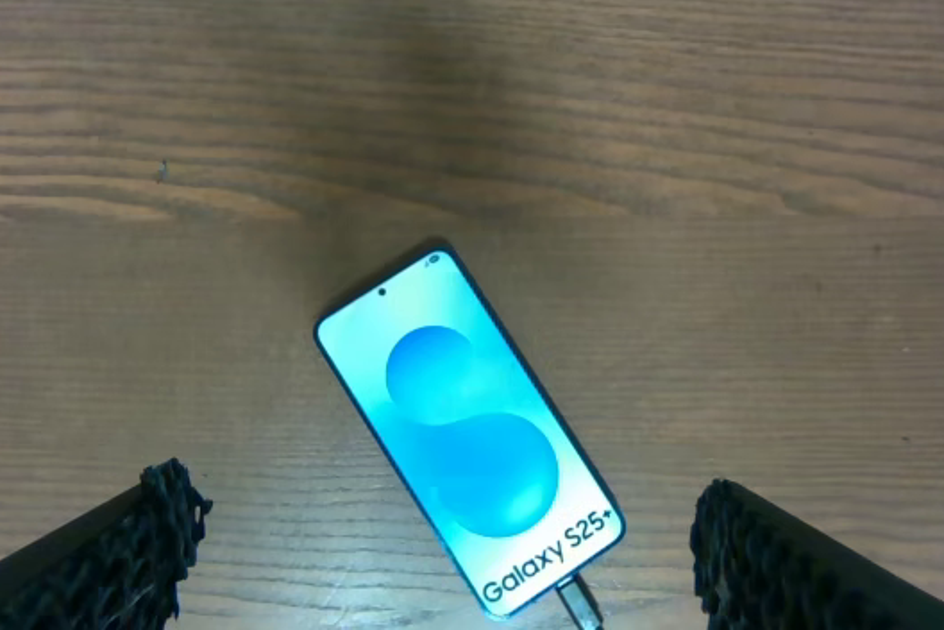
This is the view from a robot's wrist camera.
The phone at (496, 469): how far in front of the fingers, along the direction the hand points?
about 13.0 cm
Operator question: is the phone at (496, 469) on the right of the gripper?
yep
